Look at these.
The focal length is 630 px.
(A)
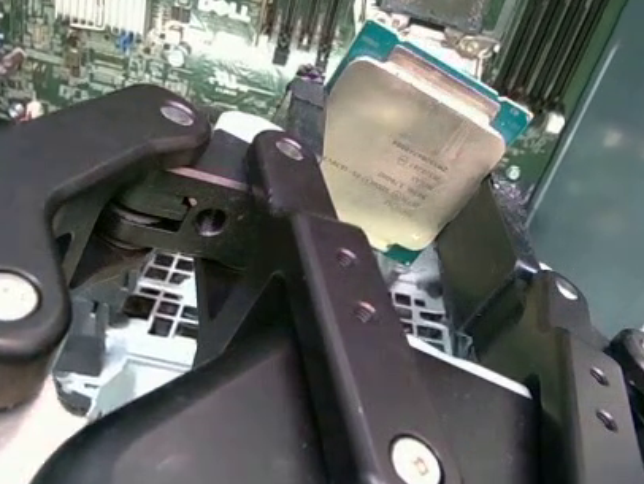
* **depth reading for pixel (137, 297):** 36 cm
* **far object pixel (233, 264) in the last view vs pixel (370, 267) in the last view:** pixel (233, 264) in the last view
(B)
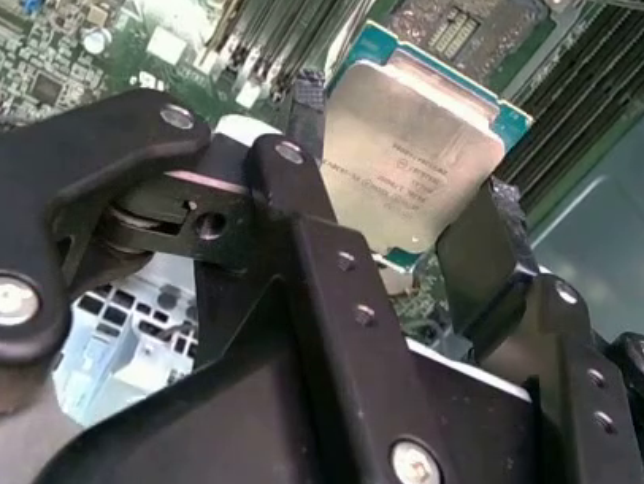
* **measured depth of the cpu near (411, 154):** 14 cm
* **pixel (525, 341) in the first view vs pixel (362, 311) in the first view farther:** pixel (525, 341) in the first view
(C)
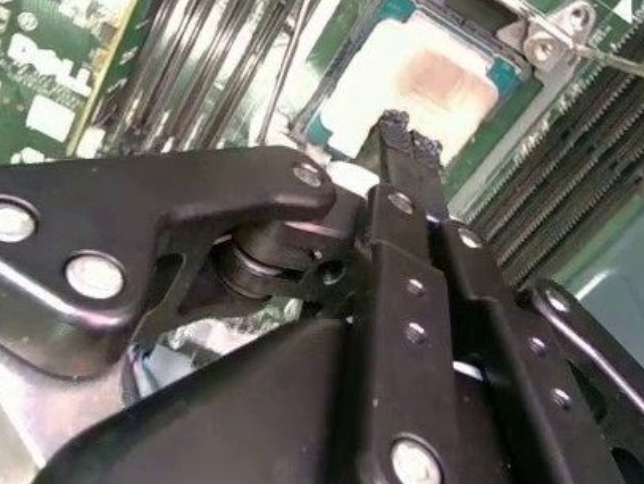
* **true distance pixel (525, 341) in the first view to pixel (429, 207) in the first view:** 5 cm
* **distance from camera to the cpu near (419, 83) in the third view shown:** 18 cm
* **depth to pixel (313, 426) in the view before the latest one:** 7 cm
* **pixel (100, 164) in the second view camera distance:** 9 cm
